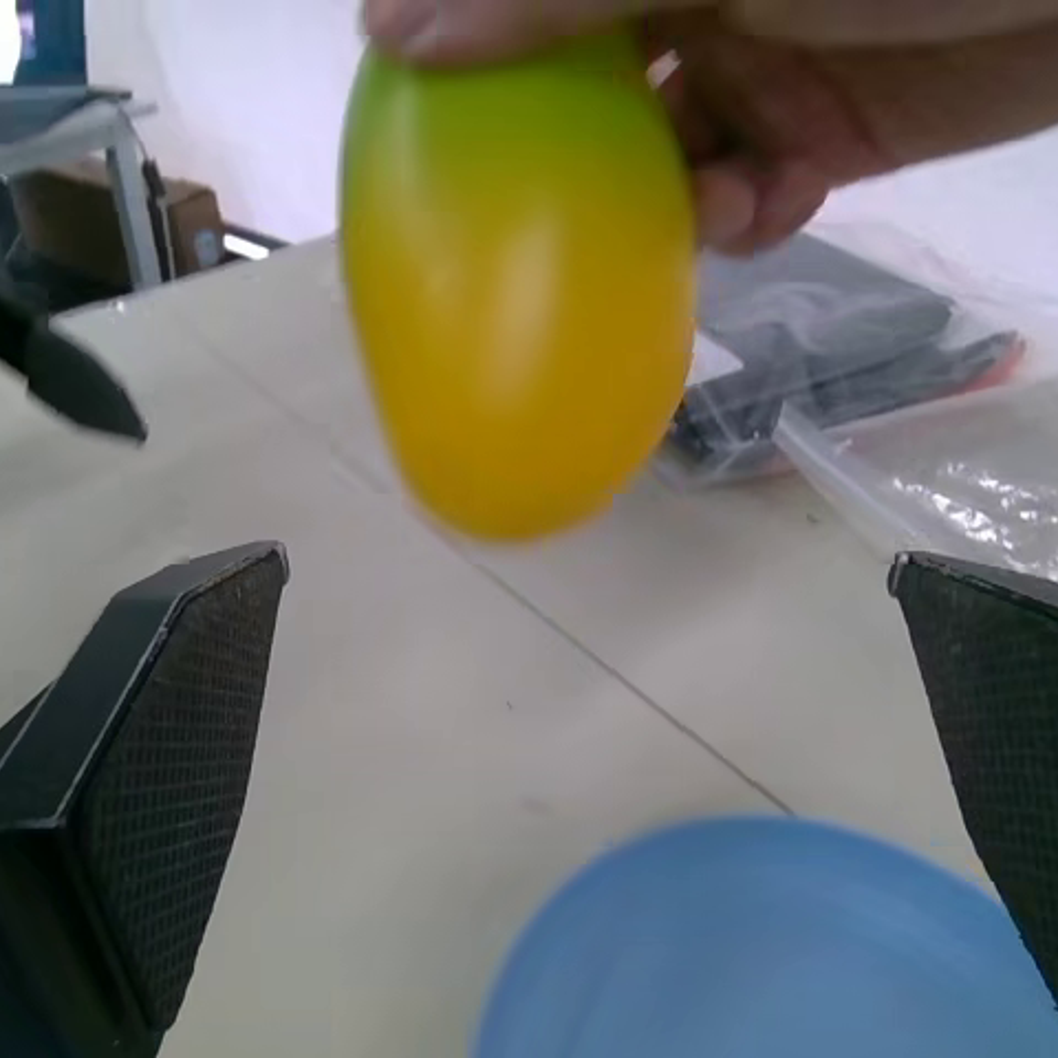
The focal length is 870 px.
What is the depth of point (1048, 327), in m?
0.536
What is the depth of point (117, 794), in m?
0.063
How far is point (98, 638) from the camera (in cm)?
7.3
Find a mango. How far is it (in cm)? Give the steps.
Position in the image: (516, 276)
Edge pixels: (506, 63), (536, 536)
Size in the image = sqrt((536 - 506)^2 + (536 - 63)^2) = 474 px
Physical size: about 6.8 cm
Distance from the camera = focal length * physical size / size in the image = 870 * 6.8 / 474 = 12.5 cm
